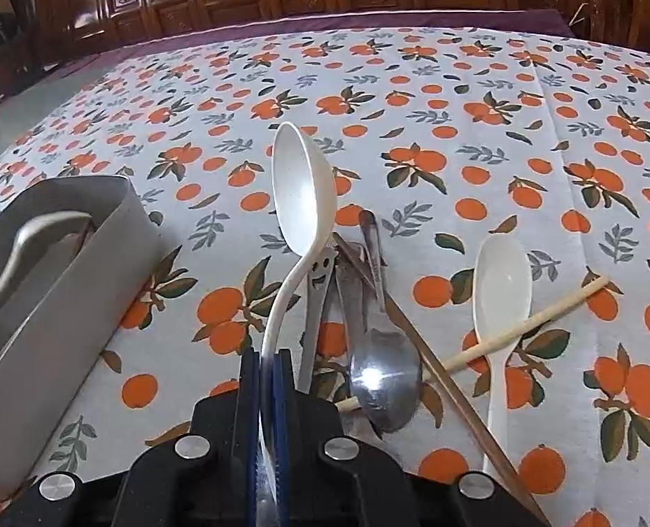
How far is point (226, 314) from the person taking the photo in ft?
0.745

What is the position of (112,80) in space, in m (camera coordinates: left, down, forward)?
(0.358, -0.320, 0.629)

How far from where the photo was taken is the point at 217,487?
2.76 inches

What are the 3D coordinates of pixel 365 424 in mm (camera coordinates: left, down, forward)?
(-18, 67, 171)

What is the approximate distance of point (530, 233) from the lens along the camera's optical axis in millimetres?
236

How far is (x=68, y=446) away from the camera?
17.5 cm

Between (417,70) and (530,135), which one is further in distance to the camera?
(417,70)

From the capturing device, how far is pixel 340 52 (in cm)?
50.2

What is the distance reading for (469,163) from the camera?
11.52 inches

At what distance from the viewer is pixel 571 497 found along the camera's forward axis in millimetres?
133

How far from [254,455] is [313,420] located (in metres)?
0.018

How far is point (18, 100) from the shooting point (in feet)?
2.498

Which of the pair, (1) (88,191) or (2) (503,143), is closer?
(1) (88,191)

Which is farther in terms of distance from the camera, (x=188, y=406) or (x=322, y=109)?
(x=322, y=109)

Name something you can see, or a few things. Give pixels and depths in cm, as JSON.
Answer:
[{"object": "white spoon", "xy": [301, 198], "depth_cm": 18.7}]

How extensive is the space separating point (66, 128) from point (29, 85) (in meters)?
1.305

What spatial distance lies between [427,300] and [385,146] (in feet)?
0.503
